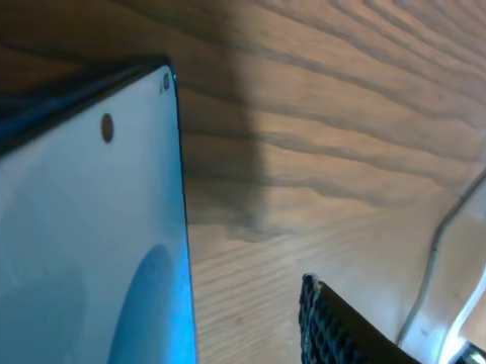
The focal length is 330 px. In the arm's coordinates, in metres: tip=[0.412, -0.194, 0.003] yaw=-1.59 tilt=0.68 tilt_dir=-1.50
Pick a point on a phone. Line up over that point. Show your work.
Phone: at (47, 243)
Going straight down, the gripper lands at: (197, 271)
Offset right in the picture ≈ -0.040 m
Offset up in the picture ≈ 0.032 m
Picture right, in the arm's axes = (cos(yaw), sin(yaw)) = (cos(-1.59), sin(-1.59)) = (-0.019, -1.000)
Picture up, in the arm's axes = (-sin(yaw), cos(yaw)) = (1.000, -0.019)
Move = offset right × picture right + offset up × picture up = -0.040 × (-0.019, -1.000) + 0.032 × (1.000, -0.019) = (0.033, 0.039) m
Target = tip + move = (0.412, -0.194) + (0.033, 0.039) = (0.445, -0.155) m
Length of the move = √(0.033² + 0.039²) = 0.051 m
Lined up before the move (within 0.02 m)? 0.051 ≥ 0.02, so no
